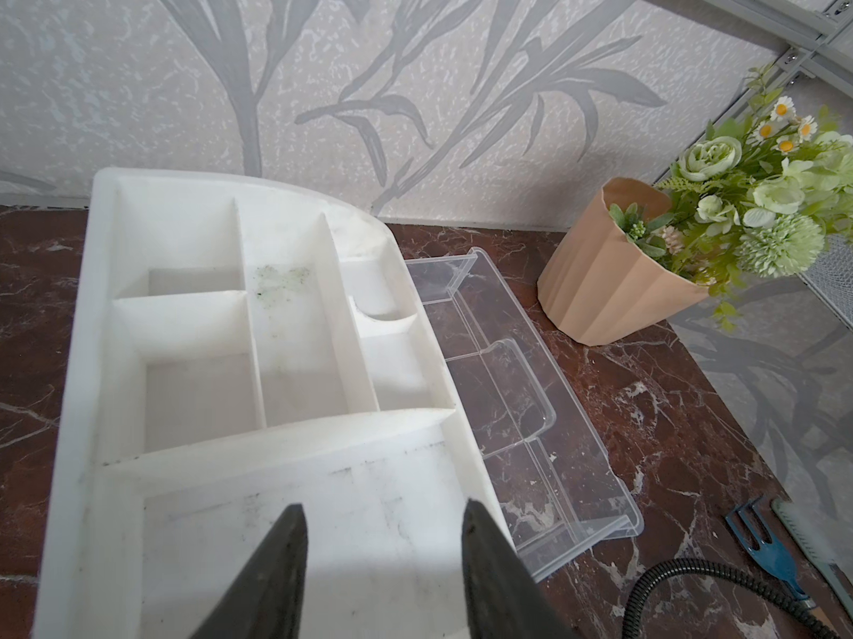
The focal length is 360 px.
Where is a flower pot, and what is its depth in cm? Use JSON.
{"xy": [608, 291], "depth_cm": 49.8}
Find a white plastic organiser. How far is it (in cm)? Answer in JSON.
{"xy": [341, 424], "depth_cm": 16.1}
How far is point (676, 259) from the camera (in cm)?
45.0
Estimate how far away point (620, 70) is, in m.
0.54
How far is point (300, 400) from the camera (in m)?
0.20
